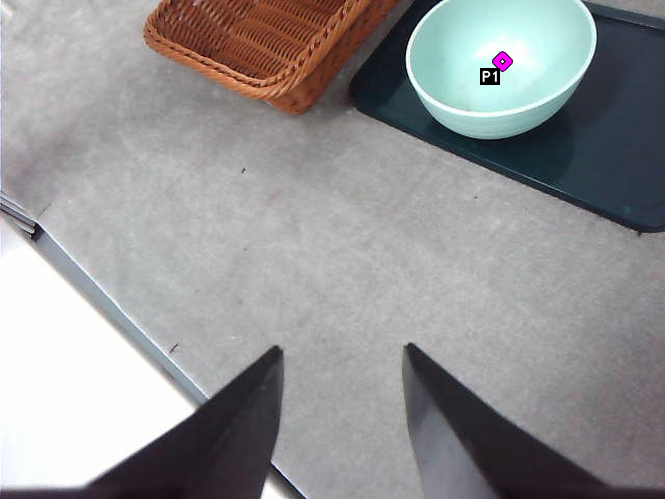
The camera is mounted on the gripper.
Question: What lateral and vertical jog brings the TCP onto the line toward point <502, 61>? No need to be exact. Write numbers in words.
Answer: right: thirteen centimetres; up: seven centimetres

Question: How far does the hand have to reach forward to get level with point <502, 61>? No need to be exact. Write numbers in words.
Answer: twenty-nine centimetres

